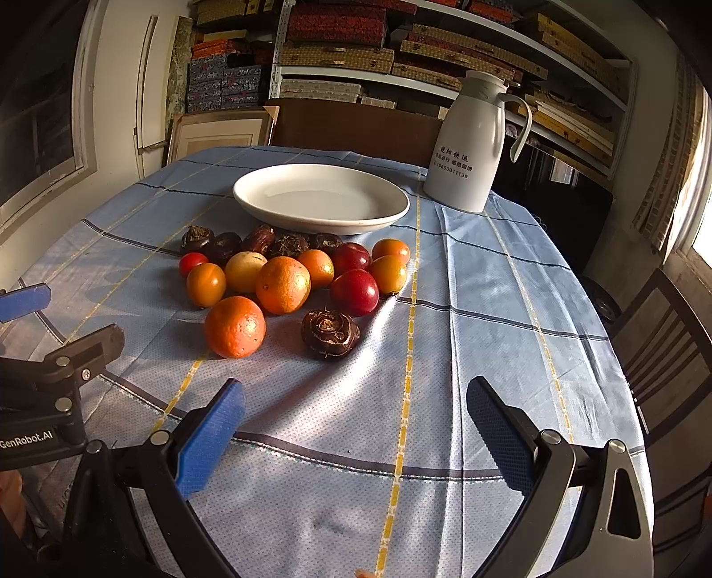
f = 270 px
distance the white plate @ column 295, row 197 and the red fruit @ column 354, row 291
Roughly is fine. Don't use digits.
Twenty-five centimetres.

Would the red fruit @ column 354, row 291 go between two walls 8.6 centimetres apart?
Yep.

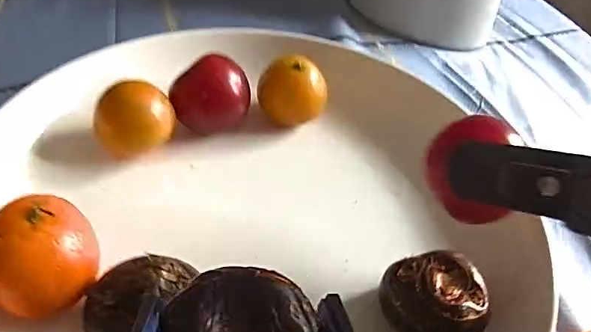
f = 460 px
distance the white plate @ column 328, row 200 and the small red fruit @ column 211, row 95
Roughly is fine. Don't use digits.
Seven centimetres.

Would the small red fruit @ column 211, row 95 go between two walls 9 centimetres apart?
Yep.

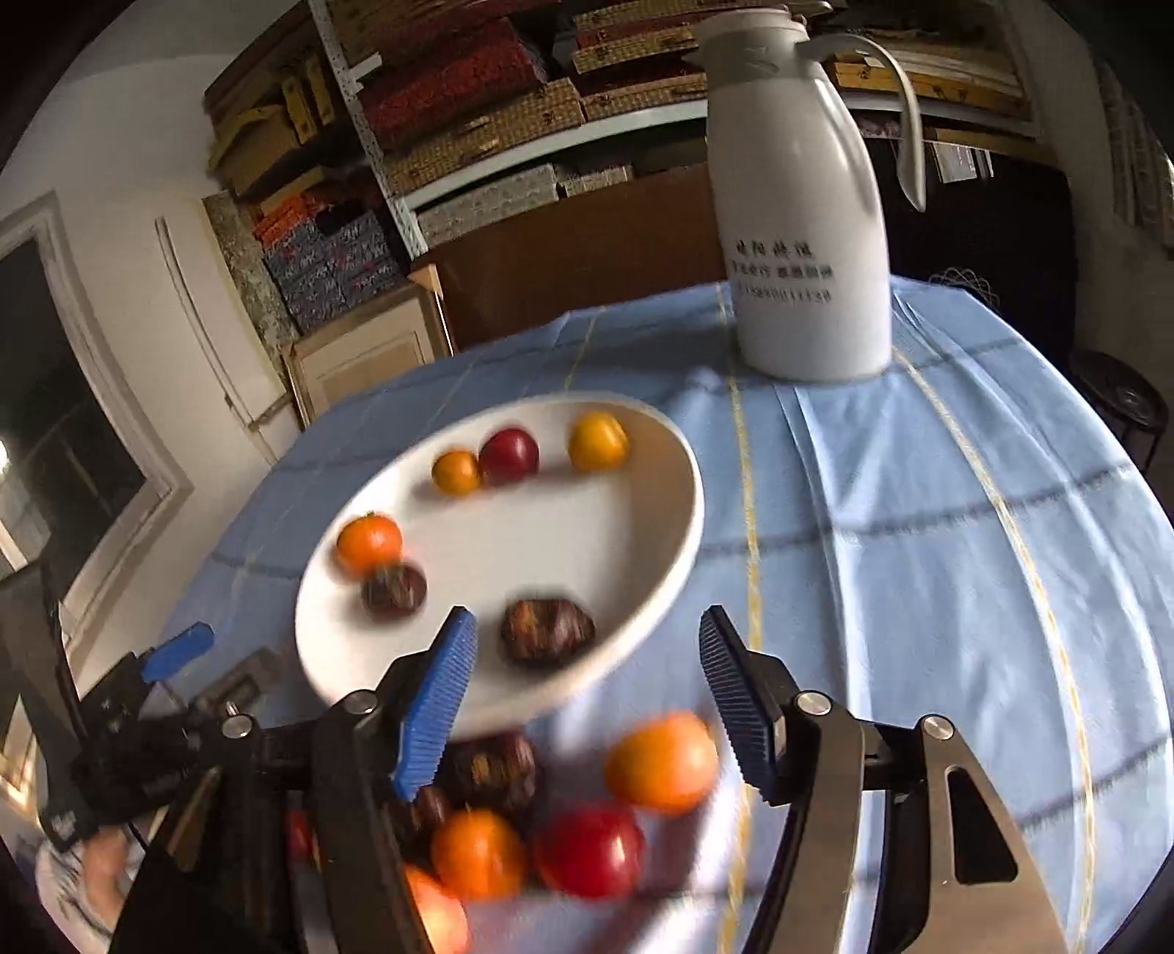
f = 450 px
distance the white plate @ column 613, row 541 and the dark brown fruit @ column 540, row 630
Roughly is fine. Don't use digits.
Eight centimetres.

